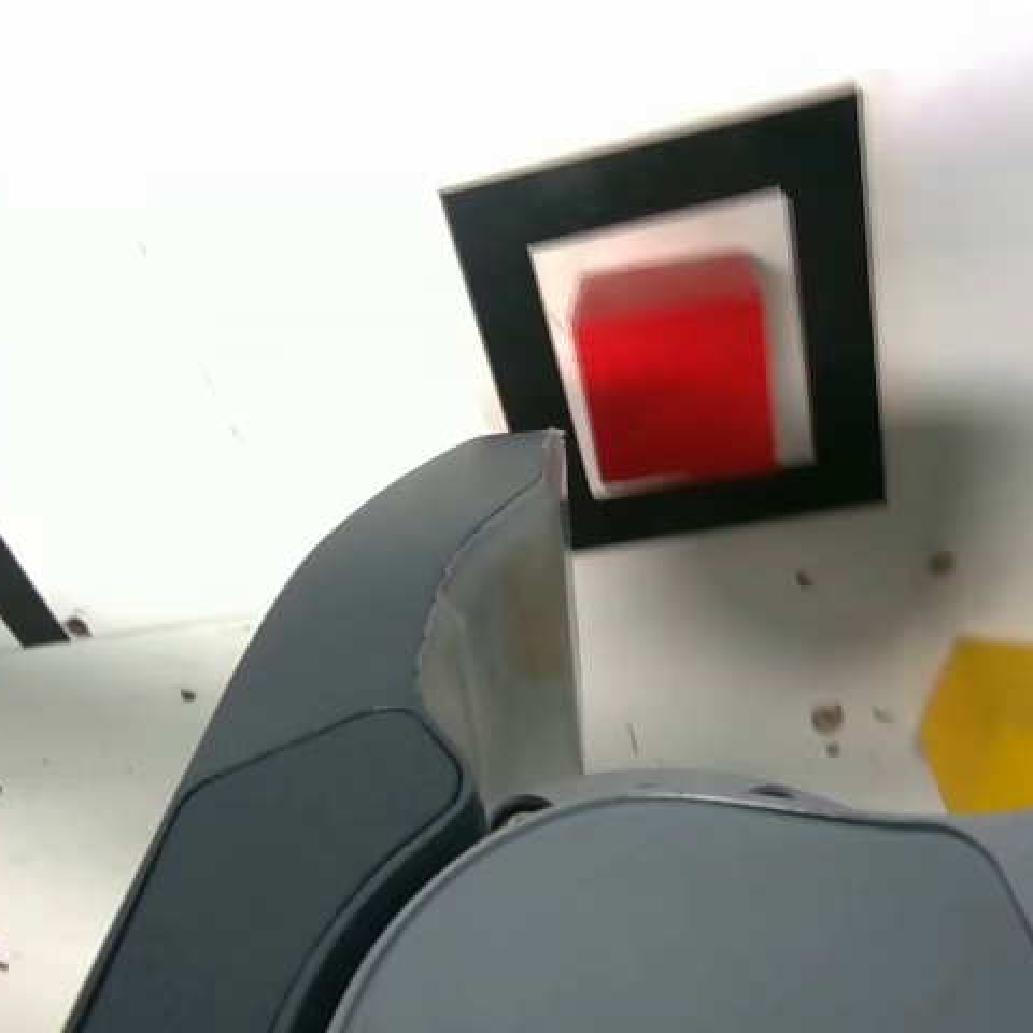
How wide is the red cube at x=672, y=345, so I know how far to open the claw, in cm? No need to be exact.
4 centimeters.
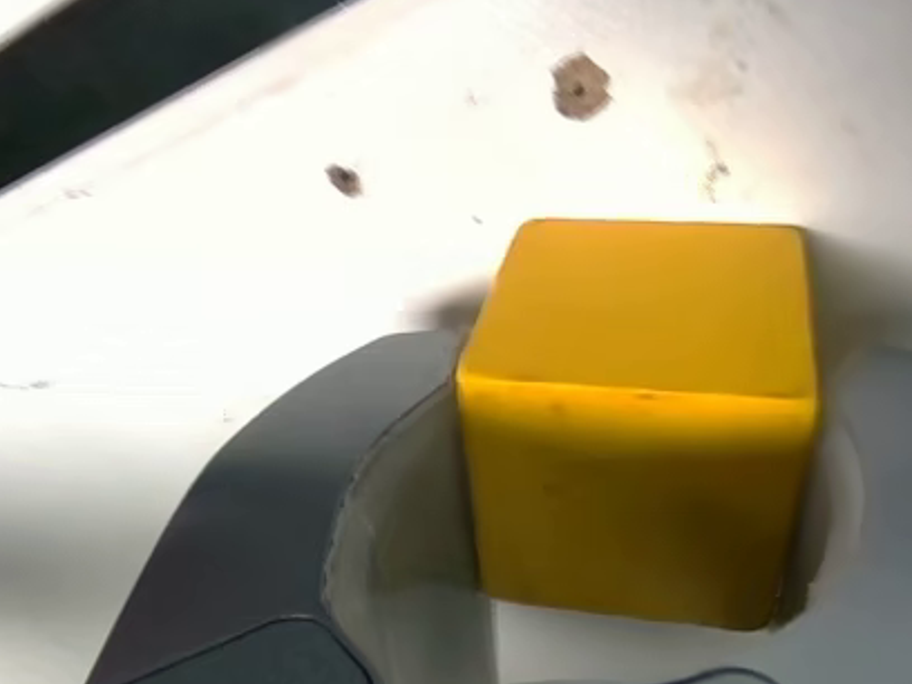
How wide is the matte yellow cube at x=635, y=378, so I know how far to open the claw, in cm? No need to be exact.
4 centimeters.
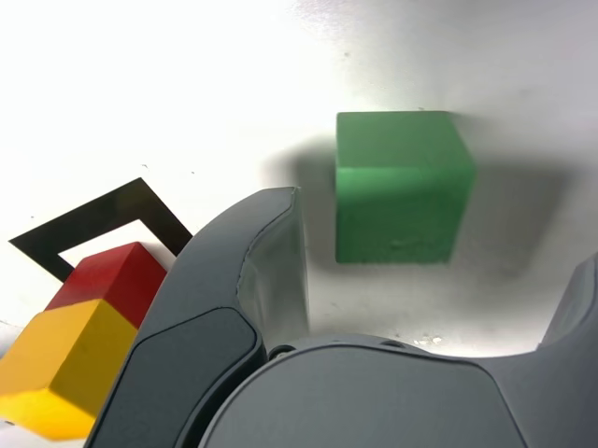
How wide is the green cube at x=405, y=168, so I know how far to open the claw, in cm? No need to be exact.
4 centimeters.
